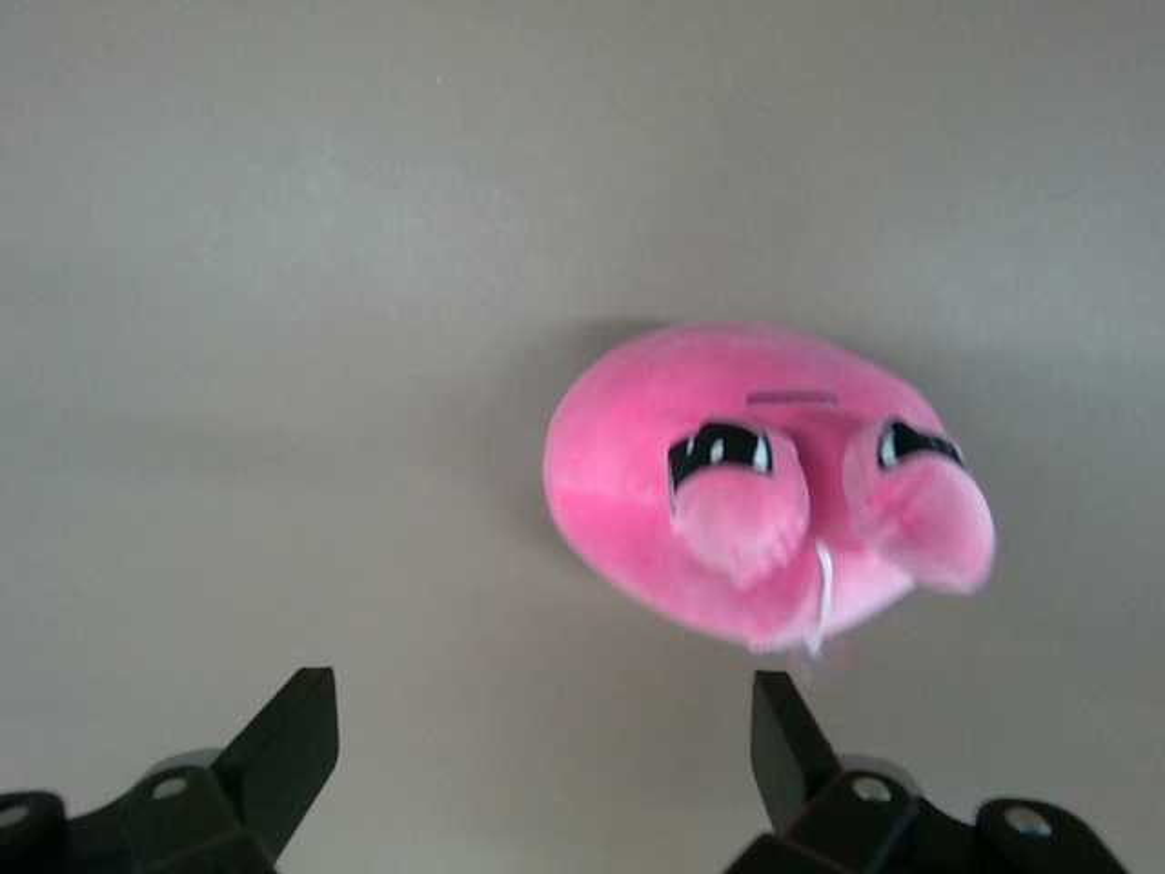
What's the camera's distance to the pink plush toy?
10 inches from the camera.
